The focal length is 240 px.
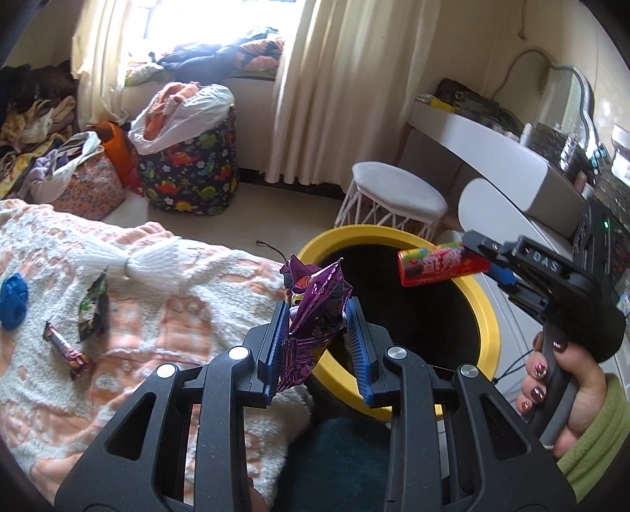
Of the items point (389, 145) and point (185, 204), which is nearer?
point (185, 204)

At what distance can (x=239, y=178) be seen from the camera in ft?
4.233

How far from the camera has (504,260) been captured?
15.4cm

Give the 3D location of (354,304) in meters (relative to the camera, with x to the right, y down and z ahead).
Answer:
(0.018, 0.025, 0.110)

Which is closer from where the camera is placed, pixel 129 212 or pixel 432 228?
pixel 432 228

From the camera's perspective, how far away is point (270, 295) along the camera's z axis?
0.889 feet

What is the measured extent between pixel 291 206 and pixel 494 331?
3.976 feet

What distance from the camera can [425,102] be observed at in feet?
3.198

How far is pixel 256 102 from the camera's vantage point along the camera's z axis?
3.531 feet

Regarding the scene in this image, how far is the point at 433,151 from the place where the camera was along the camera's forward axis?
46.31 inches

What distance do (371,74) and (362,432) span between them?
127.7 centimetres

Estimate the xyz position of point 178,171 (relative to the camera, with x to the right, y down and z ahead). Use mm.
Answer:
(-591, -342, 891)

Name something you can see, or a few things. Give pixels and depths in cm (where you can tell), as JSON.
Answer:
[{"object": "yellow-rimmed trash bin", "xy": [486, 327], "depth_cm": 24.4}, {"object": "white wire stool", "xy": [398, 201]}, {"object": "blue cloth", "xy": [14, 301]}, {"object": "dinosaur-print laundry basket", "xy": [193, 173], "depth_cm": 92.2}, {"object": "crumpled purple snack wrapper", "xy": [315, 311], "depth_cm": 10.0}, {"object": "candy bar", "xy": [67, 351]}]

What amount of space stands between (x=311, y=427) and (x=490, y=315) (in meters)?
0.262

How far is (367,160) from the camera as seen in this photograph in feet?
3.866

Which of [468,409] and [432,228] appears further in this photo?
[432,228]

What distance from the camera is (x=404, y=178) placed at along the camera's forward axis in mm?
816

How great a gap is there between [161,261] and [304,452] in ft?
0.744
